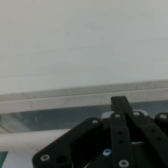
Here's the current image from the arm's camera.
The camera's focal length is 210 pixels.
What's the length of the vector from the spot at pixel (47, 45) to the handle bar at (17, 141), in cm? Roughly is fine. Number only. 12
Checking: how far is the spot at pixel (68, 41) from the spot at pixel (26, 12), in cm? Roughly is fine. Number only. 9
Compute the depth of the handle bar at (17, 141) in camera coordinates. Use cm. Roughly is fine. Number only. 23
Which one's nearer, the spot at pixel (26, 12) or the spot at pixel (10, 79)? spot at pixel (10, 79)
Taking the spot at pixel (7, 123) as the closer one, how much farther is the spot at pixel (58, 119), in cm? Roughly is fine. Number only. 18
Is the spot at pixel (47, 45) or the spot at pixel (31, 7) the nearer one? spot at pixel (47, 45)
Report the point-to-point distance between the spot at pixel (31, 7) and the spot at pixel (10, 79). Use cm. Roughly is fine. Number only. 12
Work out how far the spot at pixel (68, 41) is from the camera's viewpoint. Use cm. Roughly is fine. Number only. 26
